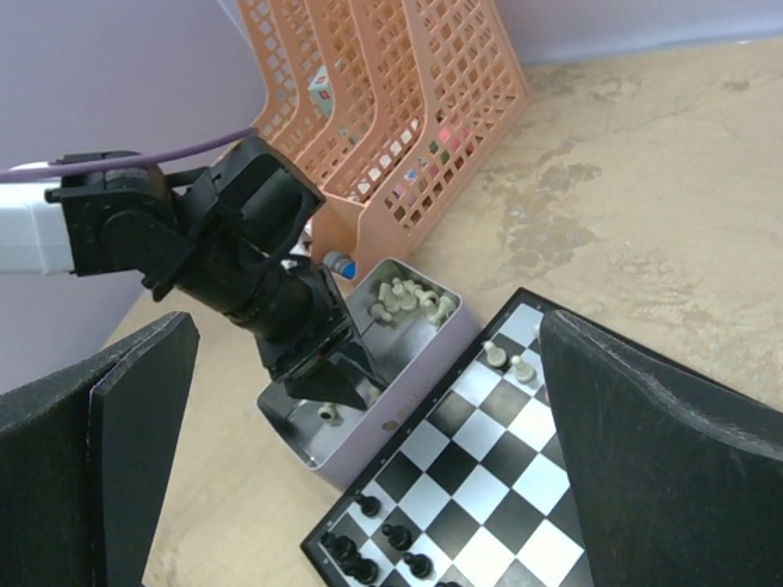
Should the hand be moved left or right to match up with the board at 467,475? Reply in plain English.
To grasp the board at 467,475, the jaws have to slide right.
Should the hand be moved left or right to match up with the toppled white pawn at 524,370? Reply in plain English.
To grasp the toppled white pawn at 524,370, the jaws have to slide right.
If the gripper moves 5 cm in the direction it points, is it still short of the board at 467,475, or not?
yep
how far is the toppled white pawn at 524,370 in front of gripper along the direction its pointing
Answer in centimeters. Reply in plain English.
Along where the gripper points, the separation between its tips and the toppled white pawn at 524,370 is 14.8 cm.
